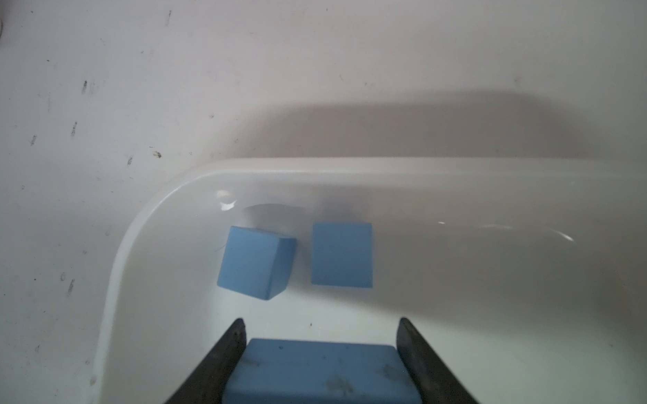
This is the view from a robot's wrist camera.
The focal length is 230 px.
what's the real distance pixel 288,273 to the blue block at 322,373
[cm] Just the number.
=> 6.5
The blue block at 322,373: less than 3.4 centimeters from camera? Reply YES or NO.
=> NO.
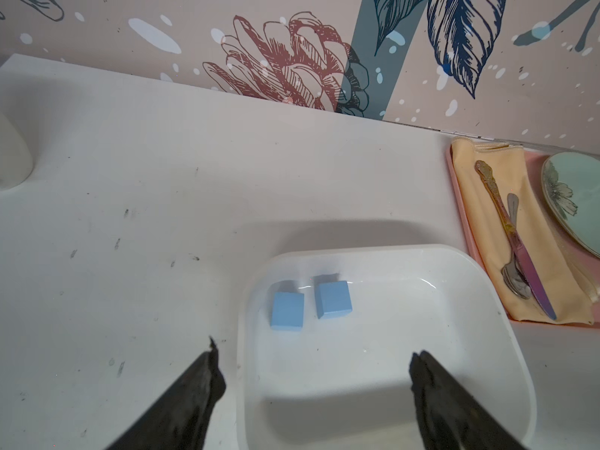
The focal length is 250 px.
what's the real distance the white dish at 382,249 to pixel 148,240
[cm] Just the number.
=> 25.3
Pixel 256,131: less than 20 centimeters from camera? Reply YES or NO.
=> NO.
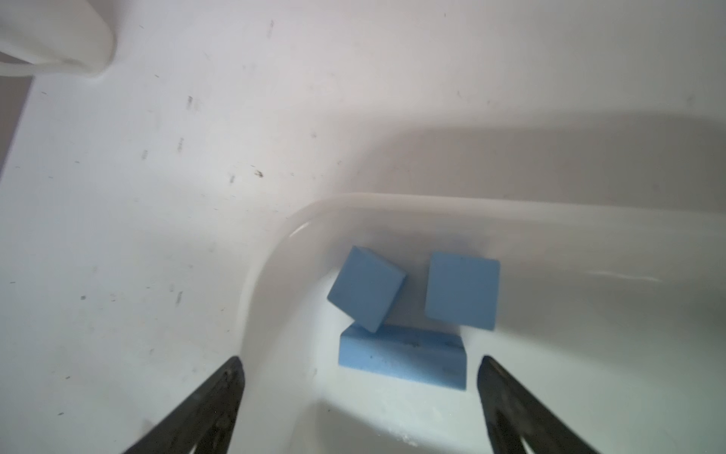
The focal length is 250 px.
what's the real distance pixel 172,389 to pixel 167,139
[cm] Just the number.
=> 18.6
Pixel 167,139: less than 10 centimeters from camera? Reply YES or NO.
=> NO.
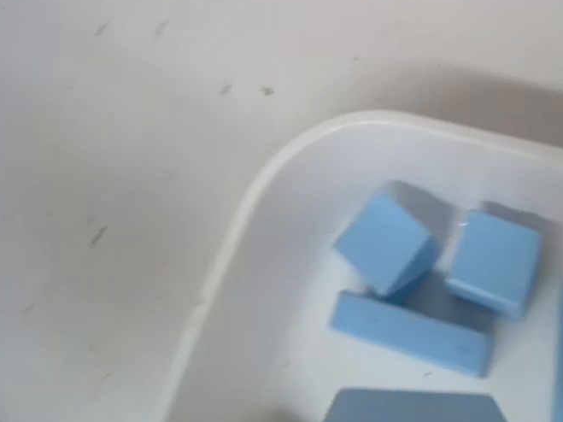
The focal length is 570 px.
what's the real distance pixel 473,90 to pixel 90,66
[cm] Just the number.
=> 22.5
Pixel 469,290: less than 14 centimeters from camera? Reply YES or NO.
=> NO.
